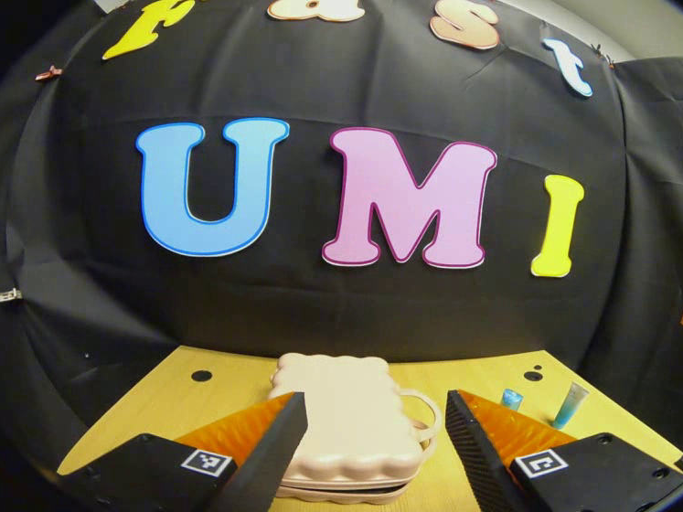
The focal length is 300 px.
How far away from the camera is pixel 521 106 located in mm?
523

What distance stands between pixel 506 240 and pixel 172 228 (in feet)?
2.441

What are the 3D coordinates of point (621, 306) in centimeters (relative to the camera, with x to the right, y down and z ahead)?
(87.6, 18.1, 59.4)

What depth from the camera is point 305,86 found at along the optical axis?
502 millimetres

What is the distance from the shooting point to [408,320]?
2.140 ft

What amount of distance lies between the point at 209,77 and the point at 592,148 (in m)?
0.999

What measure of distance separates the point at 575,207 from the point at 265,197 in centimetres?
75.7

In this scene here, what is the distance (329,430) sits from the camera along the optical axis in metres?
0.313

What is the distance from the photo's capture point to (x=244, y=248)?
0.578 meters

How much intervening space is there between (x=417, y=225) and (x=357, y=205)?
13.2 centimetres

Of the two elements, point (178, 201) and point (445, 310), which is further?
point (445, 310)

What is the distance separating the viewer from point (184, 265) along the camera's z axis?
0.586 meters

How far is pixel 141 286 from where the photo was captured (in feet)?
1.971

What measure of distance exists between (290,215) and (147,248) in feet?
1.157

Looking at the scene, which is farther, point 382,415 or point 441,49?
point 441,49

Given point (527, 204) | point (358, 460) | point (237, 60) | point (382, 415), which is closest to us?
point (358, 460)

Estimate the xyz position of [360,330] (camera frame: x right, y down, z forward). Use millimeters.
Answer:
(42, 196, 657)

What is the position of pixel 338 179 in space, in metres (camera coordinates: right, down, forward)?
(-0.008, -0.169, 0.554)

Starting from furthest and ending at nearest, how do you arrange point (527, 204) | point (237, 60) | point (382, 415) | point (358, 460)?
point (527, 204), point (237, 60), point (382, 415), point (358, 460)

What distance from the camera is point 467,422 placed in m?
0.097

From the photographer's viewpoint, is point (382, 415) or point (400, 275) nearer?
point (382, 415)

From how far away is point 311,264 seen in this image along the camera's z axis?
1.963 feet

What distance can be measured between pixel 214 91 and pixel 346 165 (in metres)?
0.351
